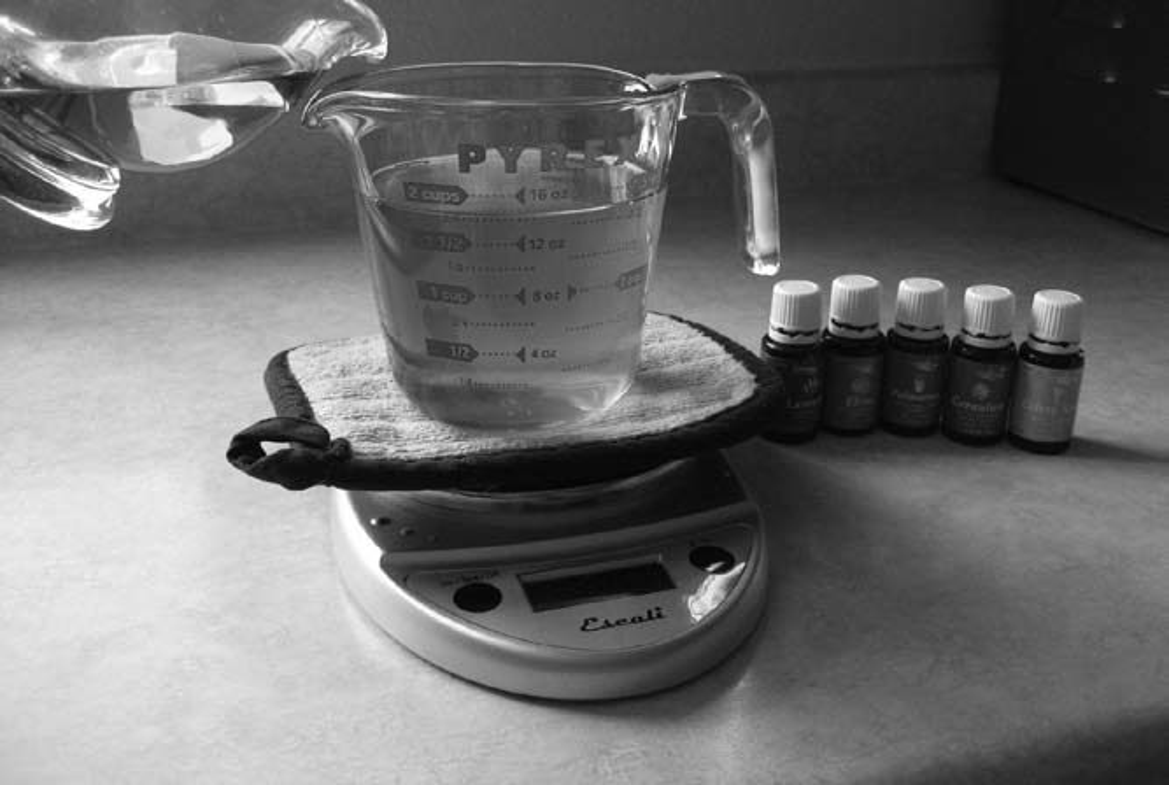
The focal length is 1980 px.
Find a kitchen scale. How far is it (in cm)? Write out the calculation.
Position in the image: (563, 577)
Edges: (342, 577), (763, 577)
Span in pixels = 763 − 342 = 421 px
True span ≈ 15.3 cm
Depth = focal length × true span ÷ span in pixels = 1980 × 15.3 ÷ 421 = 72.0 cm
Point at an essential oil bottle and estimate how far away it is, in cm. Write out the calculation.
Position in the image: (1048, 374)
Edges: (1038, 451), (1059, 289)
Span in pixels = √((1059 − 1038)² + (451 − 289)²) = 163 px
True span ≈ 7.0 cm
Depth = focal length × true span ÷ span in pixels = 1980 × 7.0 ÷ 163 = 85.0 cm
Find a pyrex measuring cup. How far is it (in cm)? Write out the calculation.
Position in the image: (526, 221)
Edges: (379, 305), (754, 95)
Span in pixels = √((754 − 379)² + (305 − 95)²) = 430 px
True span ≈ 16.0 cm
Depth = focal length × true span ÷ span in pixels = 1980 × 16.0 ÷ 430 = 73.7 cm
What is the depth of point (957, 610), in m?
0.737
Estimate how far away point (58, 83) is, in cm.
69.2
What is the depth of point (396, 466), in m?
0.714
